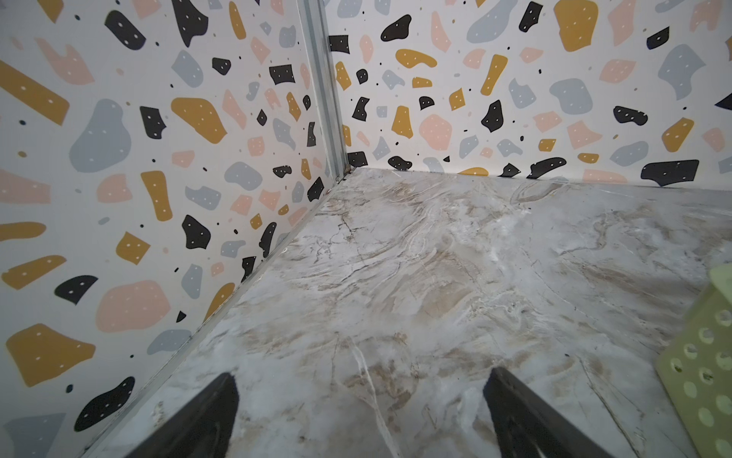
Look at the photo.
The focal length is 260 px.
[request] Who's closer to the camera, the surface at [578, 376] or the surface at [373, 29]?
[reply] surface at [578, 376]
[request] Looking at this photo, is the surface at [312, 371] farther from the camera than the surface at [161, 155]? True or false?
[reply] false
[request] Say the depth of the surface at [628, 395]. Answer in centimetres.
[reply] 17.8
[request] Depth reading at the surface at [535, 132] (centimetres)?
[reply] 40.0
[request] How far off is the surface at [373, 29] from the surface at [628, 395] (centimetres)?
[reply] 50.0
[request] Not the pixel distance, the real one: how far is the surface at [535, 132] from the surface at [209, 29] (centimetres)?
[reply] 46.4
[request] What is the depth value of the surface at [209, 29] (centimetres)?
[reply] 29.5
